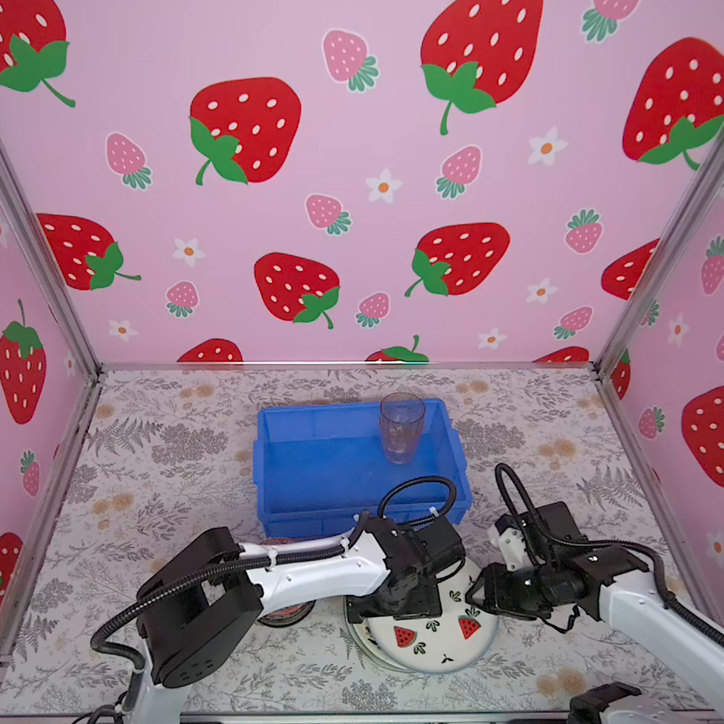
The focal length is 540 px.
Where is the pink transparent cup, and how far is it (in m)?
(402, 414), 1.048 m
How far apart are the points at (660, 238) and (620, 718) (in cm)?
85.9
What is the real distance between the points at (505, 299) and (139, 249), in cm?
75.5
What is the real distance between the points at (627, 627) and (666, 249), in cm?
78.0
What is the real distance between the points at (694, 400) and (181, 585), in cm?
98.6
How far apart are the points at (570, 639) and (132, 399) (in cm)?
95.9
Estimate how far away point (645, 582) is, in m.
0.580
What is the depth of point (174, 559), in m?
0.517
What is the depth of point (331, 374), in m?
1.231
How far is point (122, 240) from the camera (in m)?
1.037
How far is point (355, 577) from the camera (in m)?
0.580
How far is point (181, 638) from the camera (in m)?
0.476
